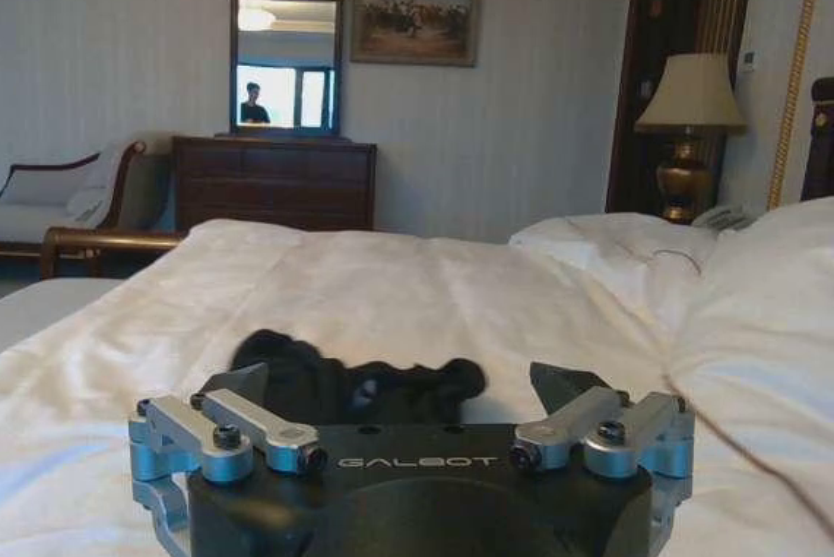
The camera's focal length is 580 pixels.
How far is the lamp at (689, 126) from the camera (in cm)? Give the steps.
Real size ~ 58.7 cm
Endpoints: (660, 187), (725, 56)
Apparent size = sqrt((725 - 660)**2 + (187 - 56)**2) = 146 px
Depth = focal length * real size / apparent size = 580 * 58.7 / 146 = 233.2 cm
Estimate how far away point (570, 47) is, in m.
3.669
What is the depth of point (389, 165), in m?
3.781
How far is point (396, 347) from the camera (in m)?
0.852
